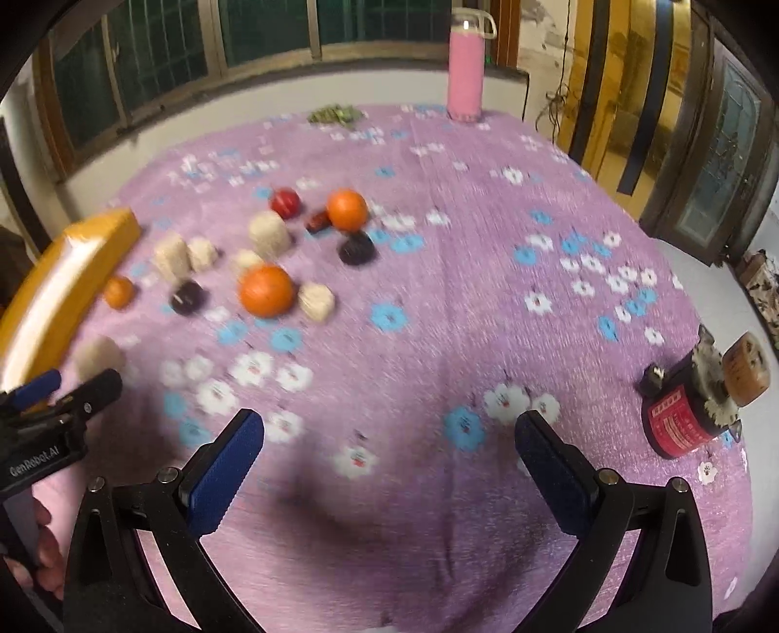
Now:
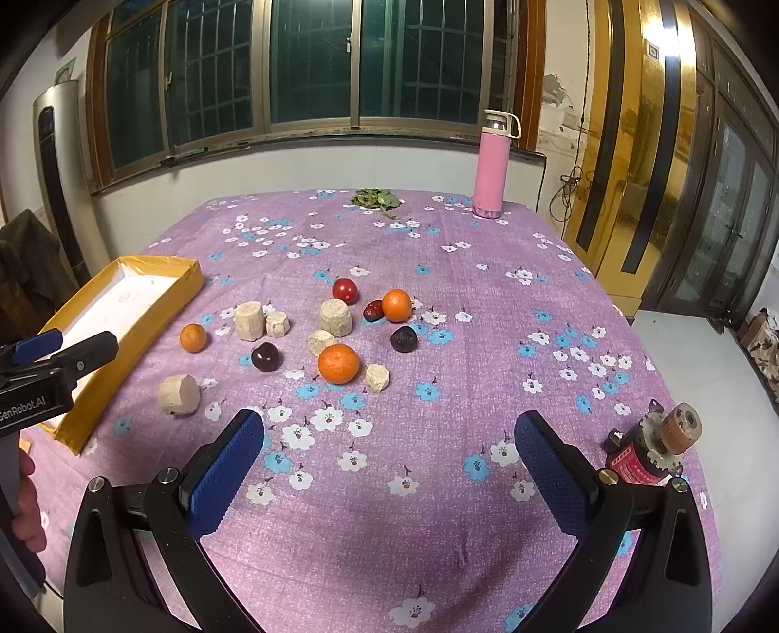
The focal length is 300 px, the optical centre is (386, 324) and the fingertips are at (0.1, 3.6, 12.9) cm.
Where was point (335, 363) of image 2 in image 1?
[259, 290]
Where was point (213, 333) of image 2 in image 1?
[141, 282]
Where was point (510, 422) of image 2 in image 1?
[511, 355]
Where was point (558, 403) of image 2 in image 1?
[575, 327]
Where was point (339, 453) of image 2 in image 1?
[267, 415]
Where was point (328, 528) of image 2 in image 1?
[256, 526]
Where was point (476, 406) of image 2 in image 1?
[459, 333]
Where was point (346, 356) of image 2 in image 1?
[273, 278]
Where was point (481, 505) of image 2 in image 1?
[472, 487]
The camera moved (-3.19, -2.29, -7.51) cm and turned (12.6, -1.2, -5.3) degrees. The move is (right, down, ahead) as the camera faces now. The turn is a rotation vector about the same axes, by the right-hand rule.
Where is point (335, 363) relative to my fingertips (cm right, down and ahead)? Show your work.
Same point in image 1: (259, 290)
Lens distortion: too large to triangulate
Estimated depth: about 24.6 cm
Right of the camera = (x - centre x) * depth / focal length = (335 - 386) * 24.6 / 300 = -4.2 cm
Down from the camera = (y - centre y) * depth / focal length = (363 - 324) * 24.6 / 300 = 3.2 cm
From the fingertips = (right, down, depth) - fingertips = (-4.2, 3.2, 24.6) - (0.1, 3.6, 12.9) = (-4.3, -0.4, 11.7) cm
Is that point where the fingertips would close? no
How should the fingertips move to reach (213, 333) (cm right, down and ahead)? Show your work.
Same point in image 1: (141, 282)
Lens distortion: too large to triangulate
Estimated depth: about 30.2 cm
Right of the camera: about -19.8 cm
Down from the camera: about 1.0 cm
From the fingertips = (right, down, depth) - fingertips = (-19.8, 1.0, 30.2) - (0.1, 3.6, 12.9) = (-19.9, -2.6, 17.3) cm
Is that point where the fingertips would close? no
